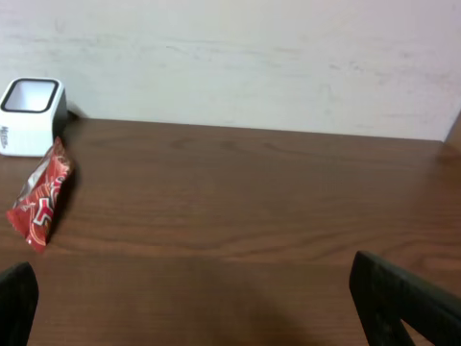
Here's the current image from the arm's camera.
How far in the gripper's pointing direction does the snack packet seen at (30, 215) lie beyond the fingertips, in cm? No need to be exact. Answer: 20 centimeters
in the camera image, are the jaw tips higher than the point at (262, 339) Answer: Yes
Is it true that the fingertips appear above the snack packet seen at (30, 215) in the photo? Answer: No
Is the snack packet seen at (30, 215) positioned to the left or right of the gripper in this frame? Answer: Left
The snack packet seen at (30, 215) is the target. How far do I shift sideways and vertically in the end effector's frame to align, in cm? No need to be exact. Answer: 16 centimeters left, 10 centimeters down
